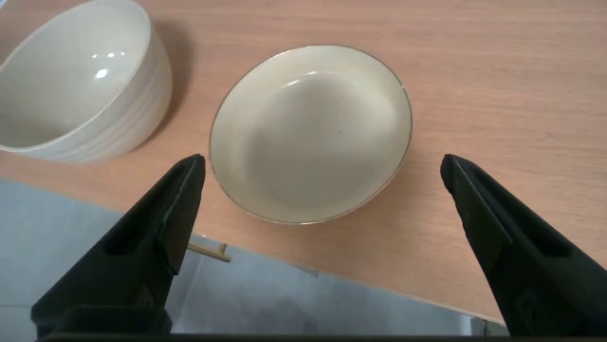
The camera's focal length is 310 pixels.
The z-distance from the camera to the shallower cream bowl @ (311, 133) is 24.4 cm.
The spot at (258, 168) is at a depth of 23.8 cm.
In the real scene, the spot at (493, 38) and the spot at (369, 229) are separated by 19.6 cm, point to point.
